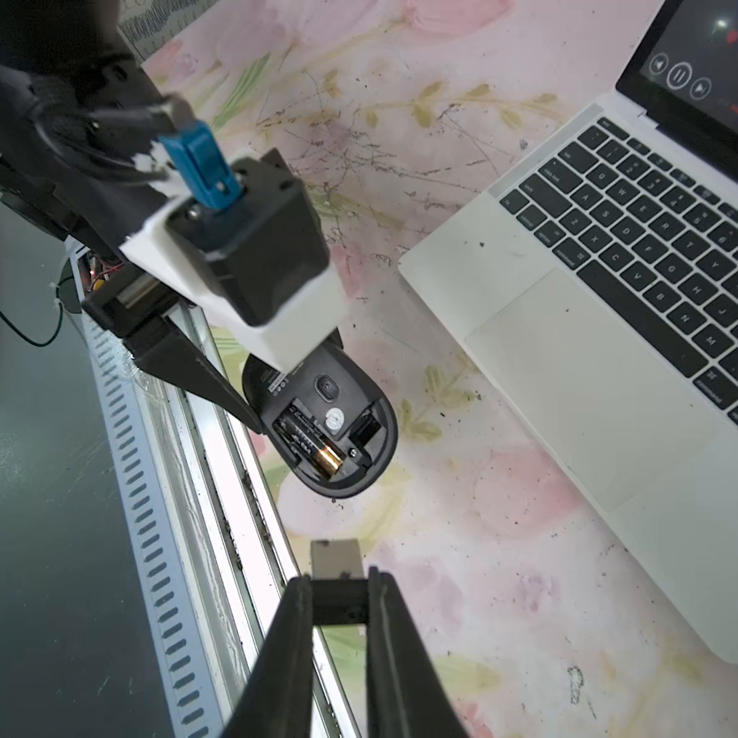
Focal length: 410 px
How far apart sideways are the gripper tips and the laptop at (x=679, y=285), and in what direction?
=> Measured sideways from the fingers, the position of the laptop at (x=679, y=285) is 22.7 cm right.
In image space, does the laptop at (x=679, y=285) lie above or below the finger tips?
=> The laptop at (x=679, y=285) appears above the finger tips in the photo.
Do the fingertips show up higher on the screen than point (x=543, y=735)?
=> Yes.
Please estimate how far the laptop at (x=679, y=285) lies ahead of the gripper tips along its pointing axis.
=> The remaining forward travel before the fingers are even with the laptop at (x=679, y=285) is 20.6 cm.
